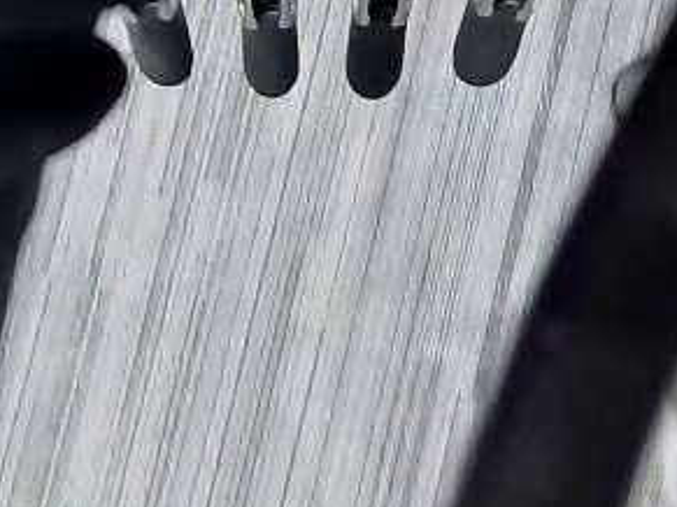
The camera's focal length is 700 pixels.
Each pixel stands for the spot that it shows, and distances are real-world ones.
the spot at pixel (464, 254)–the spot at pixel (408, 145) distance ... 10 cm.
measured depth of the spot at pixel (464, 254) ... 57 cm.
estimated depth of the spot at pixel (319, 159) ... 57 cm.
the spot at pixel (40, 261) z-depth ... 60 cm.
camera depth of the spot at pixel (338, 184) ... 58 cm.
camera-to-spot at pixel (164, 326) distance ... 59 cm.
